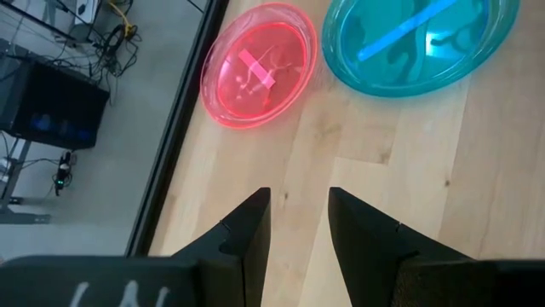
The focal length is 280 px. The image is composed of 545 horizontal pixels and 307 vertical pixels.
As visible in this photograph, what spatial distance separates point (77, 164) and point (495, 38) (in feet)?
8.88

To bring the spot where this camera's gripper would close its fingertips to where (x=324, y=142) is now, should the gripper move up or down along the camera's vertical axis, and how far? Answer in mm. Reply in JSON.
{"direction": "up", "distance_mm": 33}

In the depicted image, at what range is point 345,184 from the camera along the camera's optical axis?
0.823ft

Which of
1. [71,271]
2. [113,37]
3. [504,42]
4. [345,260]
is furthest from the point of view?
[113,37]

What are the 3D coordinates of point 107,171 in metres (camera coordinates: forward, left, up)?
(2.009, 1.226, -0.111)

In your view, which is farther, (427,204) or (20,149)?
(20,149)

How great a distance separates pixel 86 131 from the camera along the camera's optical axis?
211.3cm

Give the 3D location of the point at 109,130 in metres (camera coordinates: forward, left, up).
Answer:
(2.124, 1.283, 0.207)

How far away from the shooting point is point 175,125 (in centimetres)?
35.8

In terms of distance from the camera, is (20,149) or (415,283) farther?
(20,149)

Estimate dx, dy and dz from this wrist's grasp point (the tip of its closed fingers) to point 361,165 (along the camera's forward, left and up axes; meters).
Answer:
(0.138, -0.068, 0.012)

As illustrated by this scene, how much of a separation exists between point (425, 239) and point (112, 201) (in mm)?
2186

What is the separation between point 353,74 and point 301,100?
2.33 inches

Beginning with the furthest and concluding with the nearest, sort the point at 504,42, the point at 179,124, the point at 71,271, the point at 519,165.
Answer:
the point at 179,124 → the point at 504,42 → the point at 519,165 → the point at 71,271

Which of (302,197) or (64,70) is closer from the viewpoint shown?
(302,197)

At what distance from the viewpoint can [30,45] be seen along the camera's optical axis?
7.634 ft

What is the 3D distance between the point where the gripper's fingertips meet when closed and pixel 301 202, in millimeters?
161

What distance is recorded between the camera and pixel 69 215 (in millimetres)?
2120

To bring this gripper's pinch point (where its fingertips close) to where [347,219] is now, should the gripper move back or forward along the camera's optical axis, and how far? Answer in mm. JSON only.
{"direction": "back", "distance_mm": 25}

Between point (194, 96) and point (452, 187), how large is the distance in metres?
0.31

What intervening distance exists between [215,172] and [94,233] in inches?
80.72

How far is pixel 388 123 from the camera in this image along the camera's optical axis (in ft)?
0.80

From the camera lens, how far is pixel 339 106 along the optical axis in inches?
10.69

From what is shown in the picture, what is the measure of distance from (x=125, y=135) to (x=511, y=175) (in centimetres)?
220.9

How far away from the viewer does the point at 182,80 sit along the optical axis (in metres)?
0.37

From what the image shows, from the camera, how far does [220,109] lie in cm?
34.0

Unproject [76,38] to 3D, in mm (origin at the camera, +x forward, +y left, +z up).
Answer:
(2497, 1819, 1079)
